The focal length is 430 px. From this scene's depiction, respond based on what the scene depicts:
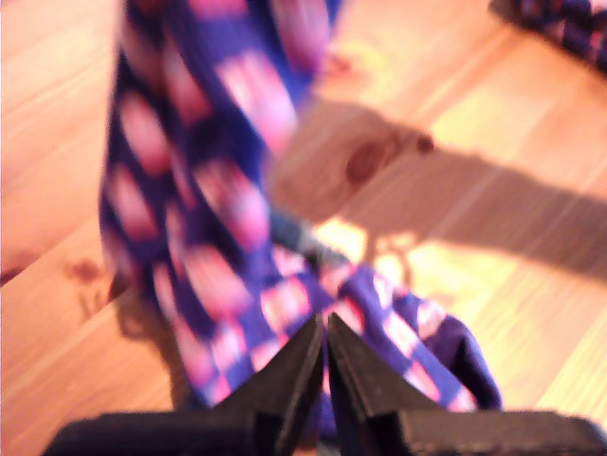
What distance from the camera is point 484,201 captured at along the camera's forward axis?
26.1 centimetres

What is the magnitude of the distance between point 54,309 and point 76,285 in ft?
0.050

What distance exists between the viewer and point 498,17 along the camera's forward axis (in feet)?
1.081

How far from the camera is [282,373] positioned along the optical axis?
0.306ft

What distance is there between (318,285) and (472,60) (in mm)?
211

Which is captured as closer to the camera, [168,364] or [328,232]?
[168,364]

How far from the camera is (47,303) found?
22.4 cm

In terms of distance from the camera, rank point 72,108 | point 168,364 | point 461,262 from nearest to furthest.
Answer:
point 168,364 < point 461,262 < point 72,108

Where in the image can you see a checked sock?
(190,238)

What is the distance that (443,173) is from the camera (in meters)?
0.268

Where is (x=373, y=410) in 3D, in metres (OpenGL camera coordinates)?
(0.011, -0.031, -0.078)

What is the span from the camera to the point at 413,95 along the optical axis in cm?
29.3

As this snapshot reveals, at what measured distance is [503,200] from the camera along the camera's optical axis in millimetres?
261

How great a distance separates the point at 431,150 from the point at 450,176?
2.2 cm

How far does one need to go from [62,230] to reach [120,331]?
0.230 ft

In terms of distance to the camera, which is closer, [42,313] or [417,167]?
[42,313]

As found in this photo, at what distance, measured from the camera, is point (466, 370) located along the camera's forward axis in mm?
206

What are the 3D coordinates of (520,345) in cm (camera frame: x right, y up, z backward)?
(10.7, -5.7, -22.5)
